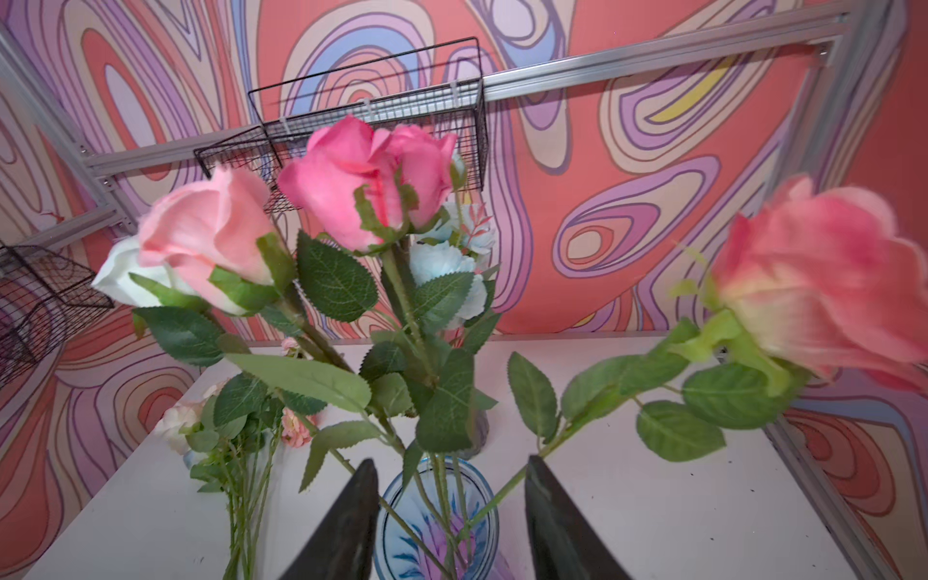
Is the pink bloom at x=204, y=224 within a radius of 200 mm around the gripper fingertips? Write 1 for yes and 0 for no.
=> 1
